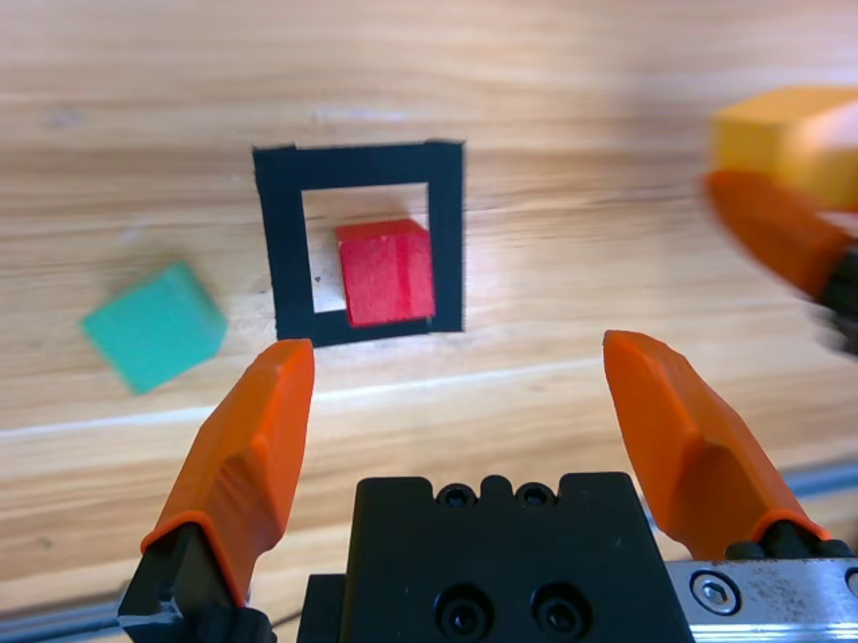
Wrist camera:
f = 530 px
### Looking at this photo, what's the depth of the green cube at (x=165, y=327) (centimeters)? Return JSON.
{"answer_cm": 22.3}

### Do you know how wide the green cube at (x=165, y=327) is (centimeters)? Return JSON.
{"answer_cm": 5.1}

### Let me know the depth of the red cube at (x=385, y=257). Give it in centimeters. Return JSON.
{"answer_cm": 23.5}

